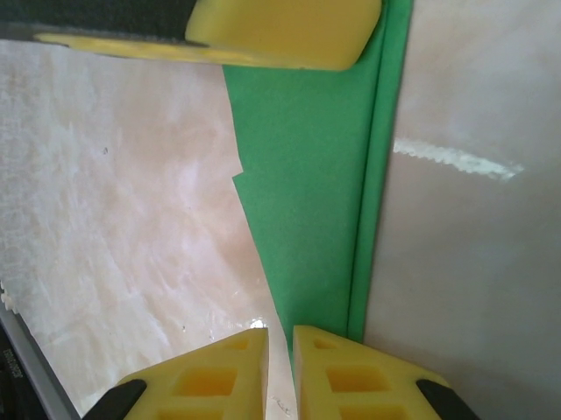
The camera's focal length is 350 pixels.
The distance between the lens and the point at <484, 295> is 0.066 m.
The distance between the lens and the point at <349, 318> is 0.085 m.
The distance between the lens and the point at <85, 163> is 0.179 m.
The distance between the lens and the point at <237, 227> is 0.108 m.
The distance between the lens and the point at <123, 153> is 0.152 m.
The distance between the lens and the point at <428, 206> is 0.071 m.
